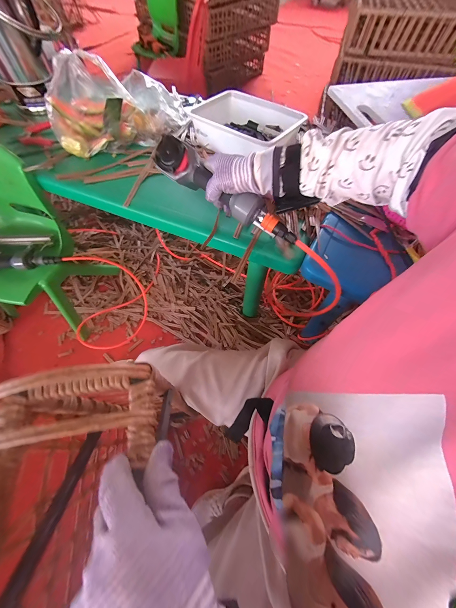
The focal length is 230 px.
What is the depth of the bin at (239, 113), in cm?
63.5
